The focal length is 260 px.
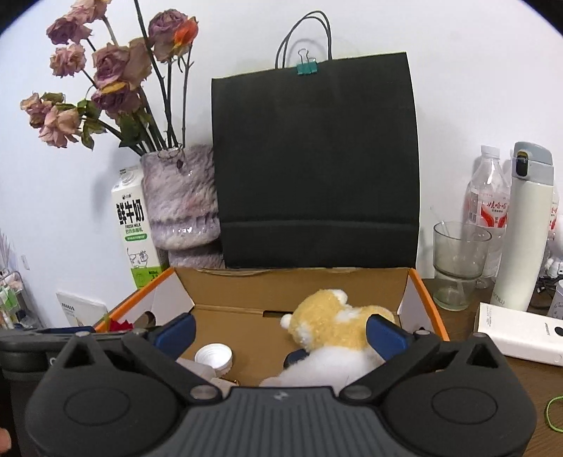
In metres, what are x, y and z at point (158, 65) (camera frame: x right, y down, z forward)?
(-0.154, -0.234, 0.235)

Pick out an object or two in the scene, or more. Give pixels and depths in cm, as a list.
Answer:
- plush dog (331, 327): 19.3 cm

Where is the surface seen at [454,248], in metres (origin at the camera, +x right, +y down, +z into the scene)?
(0.215, -0.006, 0.275)

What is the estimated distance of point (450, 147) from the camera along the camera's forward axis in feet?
1.067

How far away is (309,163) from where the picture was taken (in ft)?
0.969

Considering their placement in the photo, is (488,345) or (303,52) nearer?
(488,345)

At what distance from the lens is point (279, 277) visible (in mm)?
333

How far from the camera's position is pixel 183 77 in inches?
14.65

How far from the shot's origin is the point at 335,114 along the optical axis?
0.265 m

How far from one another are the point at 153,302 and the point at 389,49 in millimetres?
508

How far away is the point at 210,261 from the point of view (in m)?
0.402

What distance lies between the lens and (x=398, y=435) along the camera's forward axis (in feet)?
0.128

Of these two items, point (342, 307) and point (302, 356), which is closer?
point (342, 307)

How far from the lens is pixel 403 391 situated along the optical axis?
0.052 metres

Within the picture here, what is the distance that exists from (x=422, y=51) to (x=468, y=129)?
145 millimetres

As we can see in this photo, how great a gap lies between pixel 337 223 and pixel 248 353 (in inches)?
7.40

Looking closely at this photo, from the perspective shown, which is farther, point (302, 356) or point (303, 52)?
point (303, 52)

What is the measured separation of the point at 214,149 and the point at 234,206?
0.081 m
